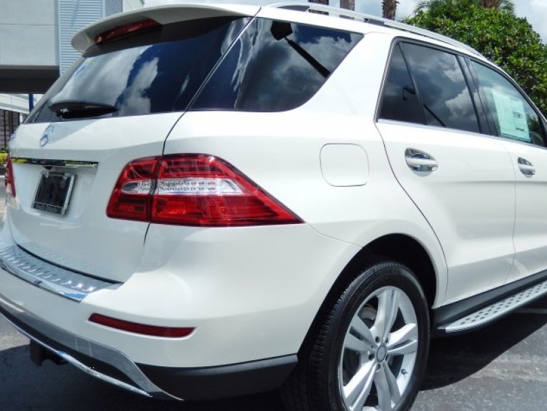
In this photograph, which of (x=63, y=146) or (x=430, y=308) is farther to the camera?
(x=430, y=308)

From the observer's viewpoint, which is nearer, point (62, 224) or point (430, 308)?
point (62, 224)

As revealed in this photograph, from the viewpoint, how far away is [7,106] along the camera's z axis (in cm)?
4338

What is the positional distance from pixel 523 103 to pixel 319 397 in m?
2.74

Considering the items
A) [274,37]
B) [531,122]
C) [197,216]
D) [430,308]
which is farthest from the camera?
[531,122]

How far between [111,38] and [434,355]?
2.60m

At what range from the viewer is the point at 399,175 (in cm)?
238

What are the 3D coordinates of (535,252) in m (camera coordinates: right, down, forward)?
(1.66, 0.30, 3.47)

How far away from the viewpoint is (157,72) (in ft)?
7.25

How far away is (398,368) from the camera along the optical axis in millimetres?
2504

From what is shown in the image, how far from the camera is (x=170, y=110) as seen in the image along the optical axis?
2.03m

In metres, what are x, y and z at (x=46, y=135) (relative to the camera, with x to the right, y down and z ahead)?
(-0.99, -0.31, 2.47)

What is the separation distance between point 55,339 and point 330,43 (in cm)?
164

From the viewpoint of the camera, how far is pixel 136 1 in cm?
3063

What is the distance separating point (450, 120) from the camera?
292 centimetres

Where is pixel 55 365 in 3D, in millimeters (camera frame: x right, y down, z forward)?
(-1255, 917, 3288)

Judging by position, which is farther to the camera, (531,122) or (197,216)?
(531,122)

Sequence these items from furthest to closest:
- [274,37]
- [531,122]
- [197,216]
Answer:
1. [531,122]
2. [274,37]
3. [197,216]

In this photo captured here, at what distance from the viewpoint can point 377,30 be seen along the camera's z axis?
2647 millimetres

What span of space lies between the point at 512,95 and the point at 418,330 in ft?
6.69

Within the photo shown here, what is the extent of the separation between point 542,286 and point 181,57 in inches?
110

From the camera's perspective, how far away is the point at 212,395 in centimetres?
192

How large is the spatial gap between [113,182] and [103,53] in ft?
2.95
